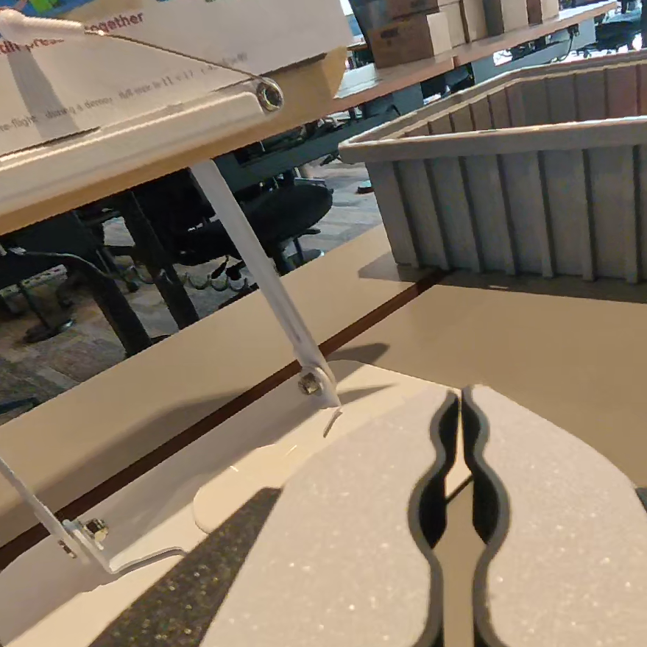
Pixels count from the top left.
### dist pixel (x=635, y=101) to pixel (x=407, y=53)? Report lengths in inches. Leave out the unit.
85.8

### How far away does pixel (x=59, y=375) sit from the point where this was shot? Report lengths in inches. Leave out the unit.
114.0

### Order pixel (x=269, y=356) and pixel (x=50, y=621) by distance to the camera: which is closest?
pixel (x=50, y=621)

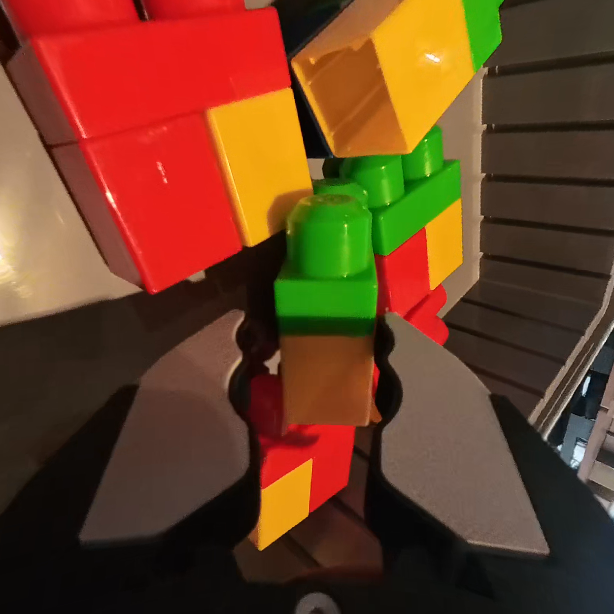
### dist pixel (x=557, y=514) to pixel (x=559, y=494)? Report lengths in inches. Leave out the unit.
0.2

### How far away does pixel (x=384, y=37) sit from the point where this was shot? Report lengths in inches. Leave out the unit.
4.0

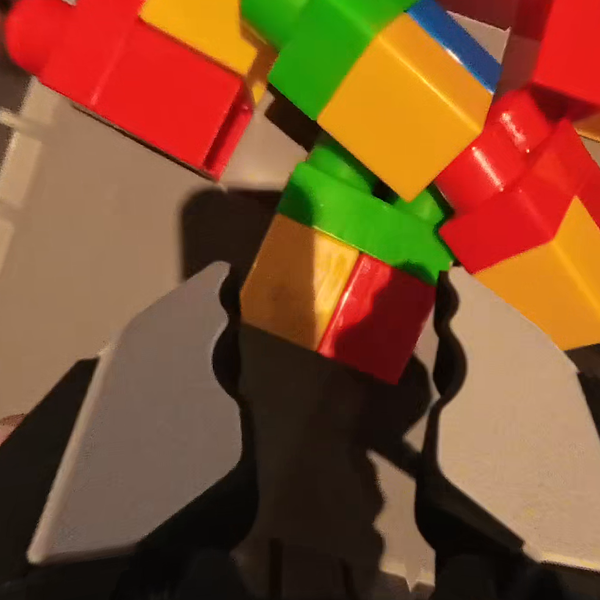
### dist pixel (x=525, y=241) to pixel (x=438, y=43)? Report lengths in inches. Leave out the unit.
2.6

### How far away does pixel (x=371, y=101) sit from the point where this was shot? Report lengths in inches. Leave out the unit.
5.5

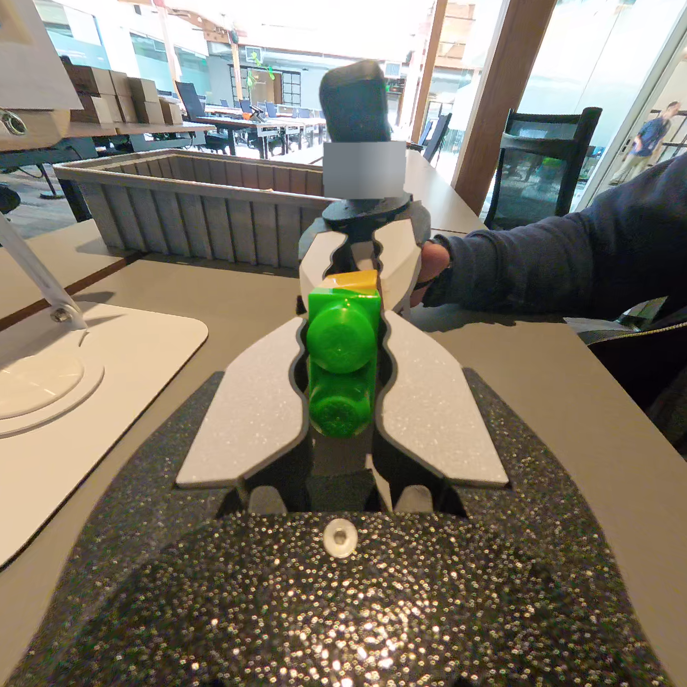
### dist pixel (x=417, y=435) to pixel (x=169, y=114)? Report lengths in inches. Leave out the unit.
126.3

### How far away does pixel (x=417, y=435) sit from the point where this was shot? Report lengths in inches. Leave out the unit.
2.8

